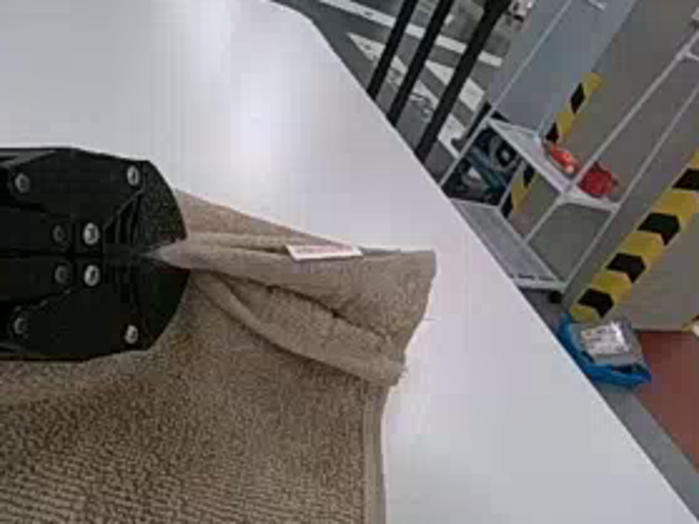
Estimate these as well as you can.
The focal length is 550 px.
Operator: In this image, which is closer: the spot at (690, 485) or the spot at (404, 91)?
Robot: spot at (690, 485)
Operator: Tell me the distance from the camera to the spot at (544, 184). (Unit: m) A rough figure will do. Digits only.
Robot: 2.4
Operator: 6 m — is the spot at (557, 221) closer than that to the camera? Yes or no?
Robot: yes
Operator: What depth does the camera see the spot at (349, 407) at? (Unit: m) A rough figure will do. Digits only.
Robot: 0.3
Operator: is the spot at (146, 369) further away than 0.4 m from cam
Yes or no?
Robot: no
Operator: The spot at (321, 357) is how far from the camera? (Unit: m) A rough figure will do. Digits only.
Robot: 0.3
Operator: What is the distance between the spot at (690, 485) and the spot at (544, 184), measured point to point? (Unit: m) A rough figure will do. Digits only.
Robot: 1.3
